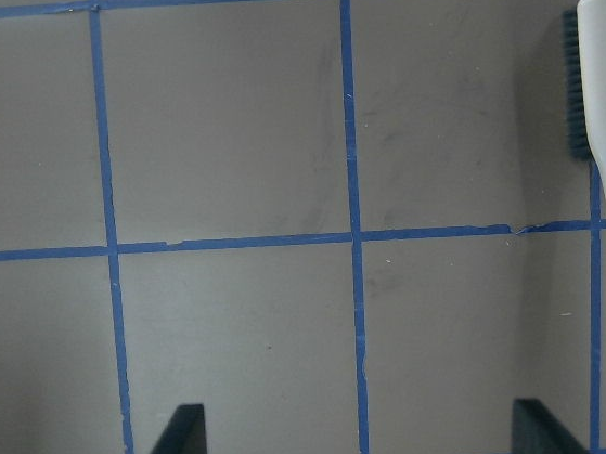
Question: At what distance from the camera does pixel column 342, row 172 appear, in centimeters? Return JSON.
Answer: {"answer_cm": 49.3}

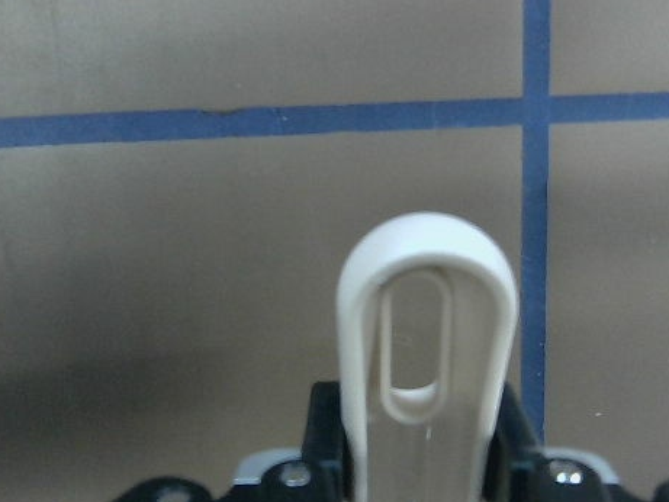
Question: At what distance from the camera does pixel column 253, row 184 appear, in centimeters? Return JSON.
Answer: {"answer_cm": 23.7}

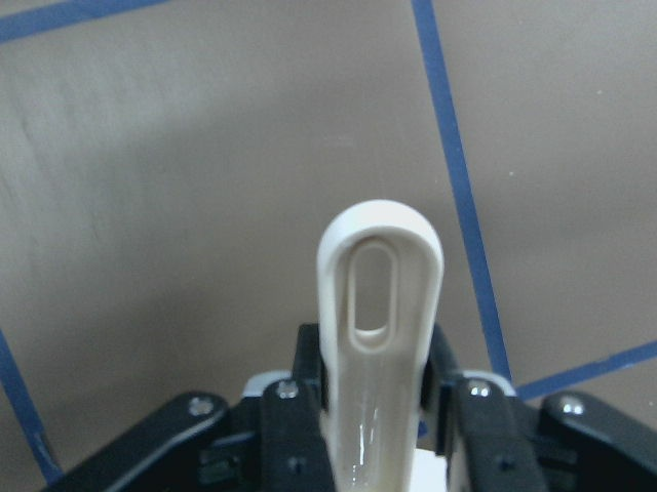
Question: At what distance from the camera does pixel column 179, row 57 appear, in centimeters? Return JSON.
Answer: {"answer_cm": 22.0}

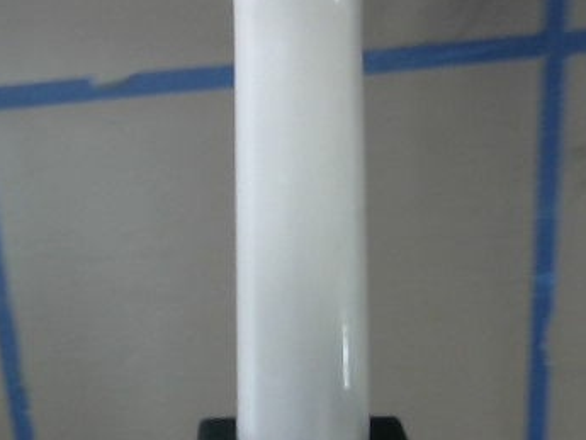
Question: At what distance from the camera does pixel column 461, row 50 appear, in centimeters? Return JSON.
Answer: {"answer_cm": 32.4}

